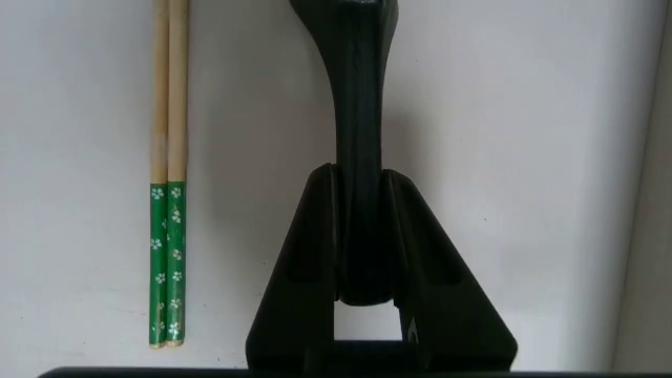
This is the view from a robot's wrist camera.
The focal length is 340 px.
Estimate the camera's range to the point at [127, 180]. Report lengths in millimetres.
153 mm or so.
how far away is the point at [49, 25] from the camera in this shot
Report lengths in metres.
Somewhere near 0.148 m.
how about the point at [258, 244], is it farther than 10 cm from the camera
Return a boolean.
True
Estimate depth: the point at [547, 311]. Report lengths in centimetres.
Close to 17.3 cm.
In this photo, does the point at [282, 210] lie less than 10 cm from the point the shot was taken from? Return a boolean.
False
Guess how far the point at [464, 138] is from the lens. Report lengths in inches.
6.6 in.
